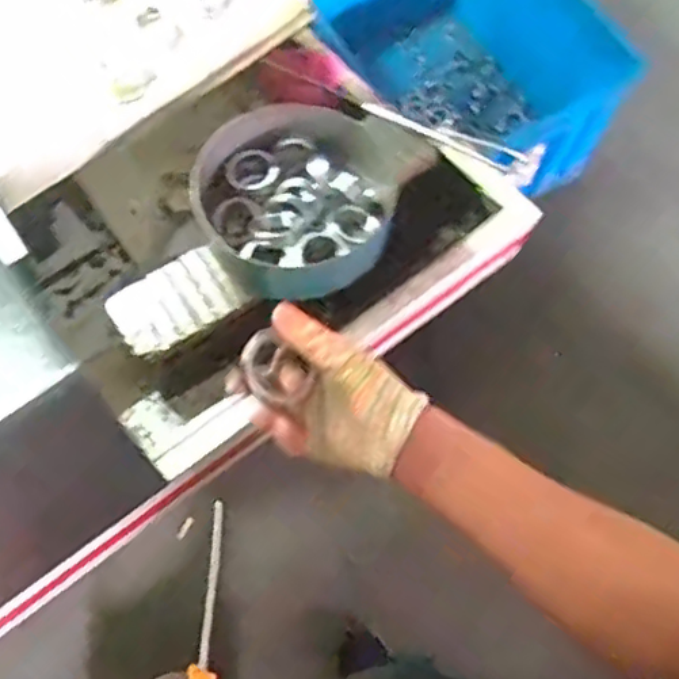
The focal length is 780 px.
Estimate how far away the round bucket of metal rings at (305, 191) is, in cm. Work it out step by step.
Edge pixels: (189, 198), (397, 198)
Actual size ~ 21.4 cm
Size in the image = 397 - 189 = 208 px
Depth = focal length * actual size / size in the image = 780 * 21.4 / 208 = 80.2 cm
